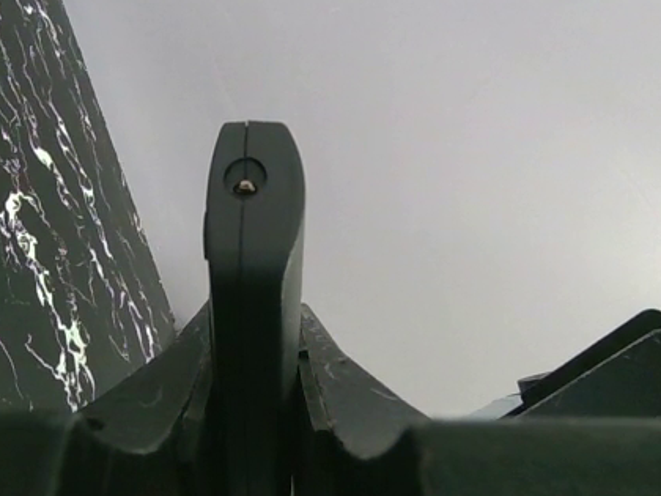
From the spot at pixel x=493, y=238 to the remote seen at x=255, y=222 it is 73.8 centimeters.
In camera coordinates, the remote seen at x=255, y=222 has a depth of 7.6 centimeters.
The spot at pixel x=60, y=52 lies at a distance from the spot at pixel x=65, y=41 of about 2.9 centimeters.
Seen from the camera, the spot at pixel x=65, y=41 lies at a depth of 59.9 centimeters.
